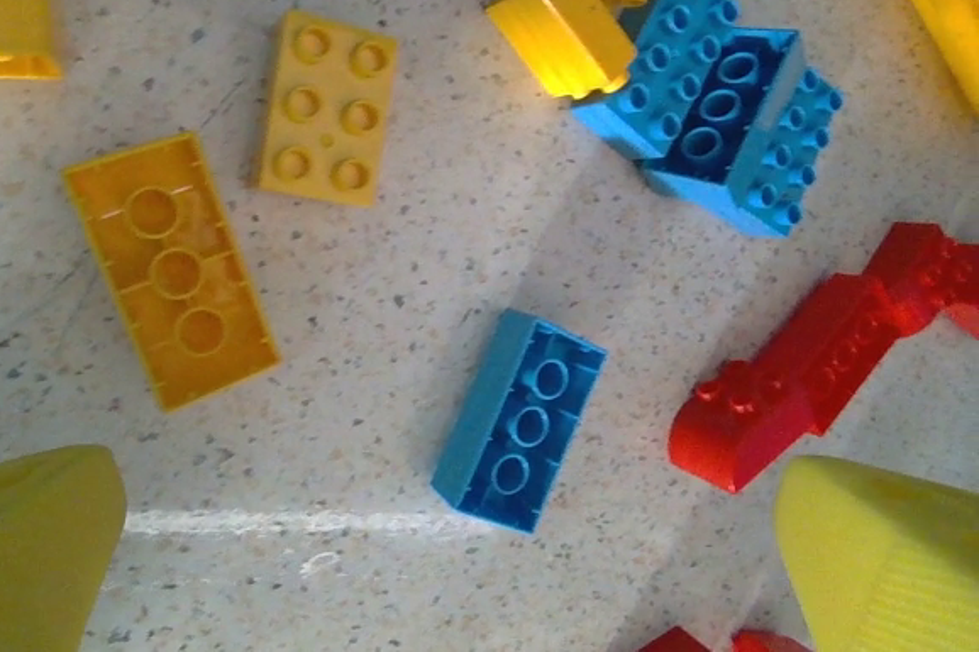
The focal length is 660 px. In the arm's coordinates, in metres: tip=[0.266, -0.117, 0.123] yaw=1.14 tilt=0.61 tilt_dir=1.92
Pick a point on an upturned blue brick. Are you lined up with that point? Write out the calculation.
Upturned blue brick: pixel (520, 420)
Where the gripper would land if it went straight down: (279, 341)
Gap right in the image: about 0.074 m
Gap up in the image: about -0.029 m
Image right, in the arm's axes = (cos(yaw), sin(yaw)) = (cos(1.14), sin(1.14)) = (0.418, 0.909)
Image up, in the arm's axes = (-sin(yaw), cos(yaw)) = (-0.909, 0.418)
Move = gap right * image right + gap up * image up = 0.074 * (0.418, 0.909) + (-0.029) * (-0.909, 0.418) = (0.057, 0.055) m
Target = tip + move = (0.266, -0.117) + (0.057, 0.055) = (0.323, -0.062) m
Length of the move = sqrt(0.057^2 + 0.055^2) = 0.079 m
Lined up (within 0.02 m)? 0.079 >= 0.02, so no
